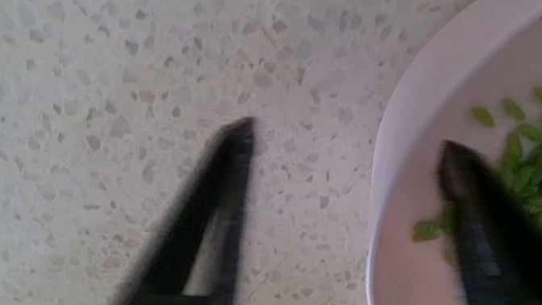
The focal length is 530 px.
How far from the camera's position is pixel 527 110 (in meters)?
0.139

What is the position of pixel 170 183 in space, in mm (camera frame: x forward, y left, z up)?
(146, 27, -9)

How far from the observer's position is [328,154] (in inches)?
5.82

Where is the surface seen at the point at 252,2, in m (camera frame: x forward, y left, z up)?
(0.127, 0.004, 0.036)

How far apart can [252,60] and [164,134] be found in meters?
0.030

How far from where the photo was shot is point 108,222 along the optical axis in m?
0.149

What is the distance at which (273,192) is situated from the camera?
15.1 centimetres

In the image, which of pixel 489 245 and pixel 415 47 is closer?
pixel 489 245

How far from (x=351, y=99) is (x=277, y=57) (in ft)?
0.076

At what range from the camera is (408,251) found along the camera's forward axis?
0.491ft

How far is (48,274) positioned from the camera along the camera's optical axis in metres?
0.155

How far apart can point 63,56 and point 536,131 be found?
0.405 feet

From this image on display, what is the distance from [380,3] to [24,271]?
124mm

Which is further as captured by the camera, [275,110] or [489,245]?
[275,110]

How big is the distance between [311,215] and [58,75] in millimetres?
78

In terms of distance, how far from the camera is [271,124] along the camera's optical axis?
0.142m

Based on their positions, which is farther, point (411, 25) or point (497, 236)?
point (411, 25)

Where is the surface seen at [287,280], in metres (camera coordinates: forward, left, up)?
(0.167, -0.006, -0.041)

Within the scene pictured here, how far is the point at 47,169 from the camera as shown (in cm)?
14.0

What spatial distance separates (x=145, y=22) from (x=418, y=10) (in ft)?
0.221

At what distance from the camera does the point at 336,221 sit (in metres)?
0.158
